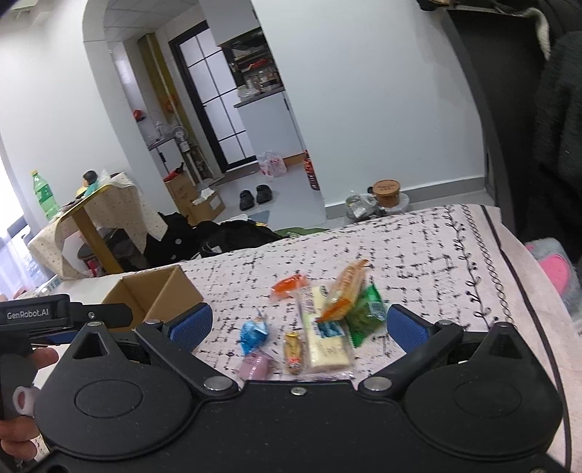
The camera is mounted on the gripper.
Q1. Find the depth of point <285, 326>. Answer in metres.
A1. 0.341

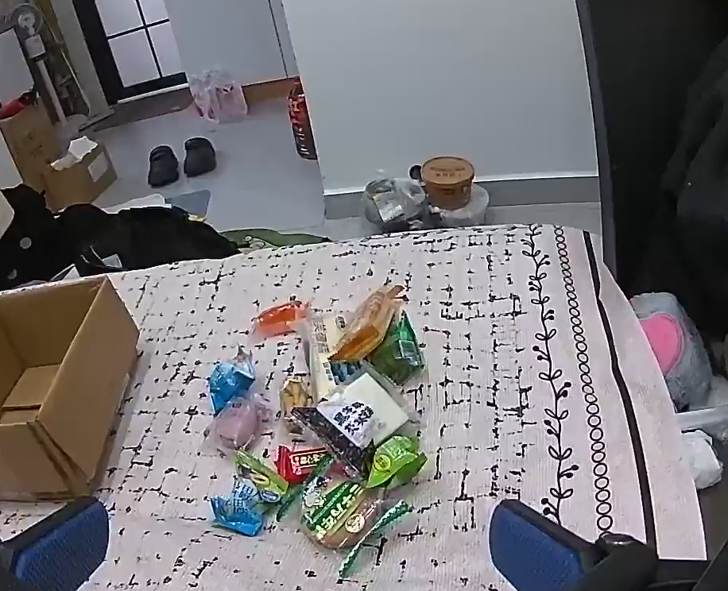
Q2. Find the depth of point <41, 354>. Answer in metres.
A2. 0.586

